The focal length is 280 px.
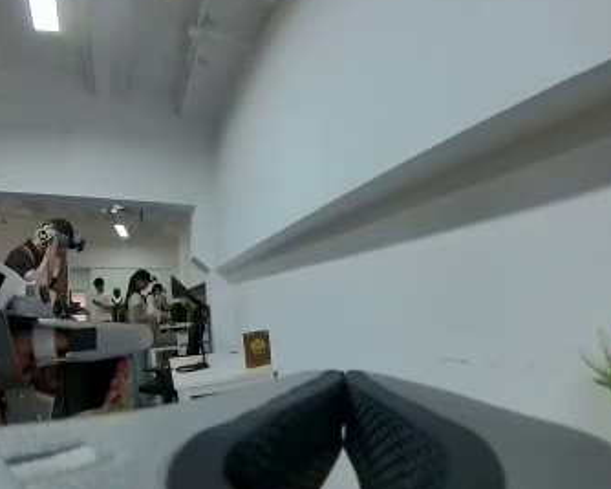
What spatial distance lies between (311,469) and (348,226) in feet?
3.398

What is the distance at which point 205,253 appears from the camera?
2.816 meters

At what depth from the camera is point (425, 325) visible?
74.6 cm

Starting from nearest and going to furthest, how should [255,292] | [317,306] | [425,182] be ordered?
[425,182], [317,306], [255,292]

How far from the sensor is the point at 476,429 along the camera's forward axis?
5.7 centimetres

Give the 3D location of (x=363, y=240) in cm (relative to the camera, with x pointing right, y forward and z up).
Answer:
(21.4, 100.9, 1.3)

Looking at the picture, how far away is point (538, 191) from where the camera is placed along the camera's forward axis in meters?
0.477

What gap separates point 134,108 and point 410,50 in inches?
128.17

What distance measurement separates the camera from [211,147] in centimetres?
302.0

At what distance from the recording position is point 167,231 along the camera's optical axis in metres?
5.804

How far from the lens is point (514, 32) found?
0.355 m

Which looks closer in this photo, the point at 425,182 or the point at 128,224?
the point at 425,182

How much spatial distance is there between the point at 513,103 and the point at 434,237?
16.65 inches

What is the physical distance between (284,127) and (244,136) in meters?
0.767

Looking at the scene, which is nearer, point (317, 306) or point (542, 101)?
point (542, 101)

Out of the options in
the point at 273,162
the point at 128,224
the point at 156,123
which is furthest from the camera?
the point at 128,224

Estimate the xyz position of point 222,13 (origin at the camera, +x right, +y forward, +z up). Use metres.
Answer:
(-0.684, 1.707, 1.730)

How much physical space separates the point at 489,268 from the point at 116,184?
3.173m

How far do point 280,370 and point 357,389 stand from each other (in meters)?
1.725

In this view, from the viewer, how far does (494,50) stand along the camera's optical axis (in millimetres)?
399

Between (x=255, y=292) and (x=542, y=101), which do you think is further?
(x=255, y=292)

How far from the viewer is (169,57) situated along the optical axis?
2.275 metres

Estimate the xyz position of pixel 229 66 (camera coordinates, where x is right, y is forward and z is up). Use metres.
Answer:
(-0.746, 2.294, 1.639)
